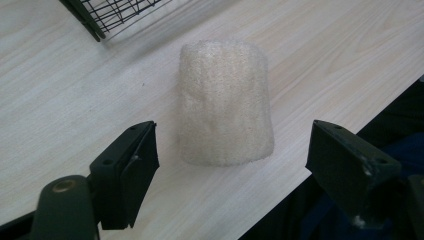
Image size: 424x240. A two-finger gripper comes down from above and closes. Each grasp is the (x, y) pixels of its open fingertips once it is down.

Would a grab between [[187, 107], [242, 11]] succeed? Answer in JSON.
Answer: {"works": false, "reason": "finger_hits_object"}

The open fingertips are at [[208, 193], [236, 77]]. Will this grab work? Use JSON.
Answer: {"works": false, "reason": "finger_hits_object"}

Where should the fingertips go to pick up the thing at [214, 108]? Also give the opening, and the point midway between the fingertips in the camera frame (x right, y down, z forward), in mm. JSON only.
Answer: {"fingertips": [[162, 105], [272, 101]], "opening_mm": 80, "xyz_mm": [6, -12, 154]}

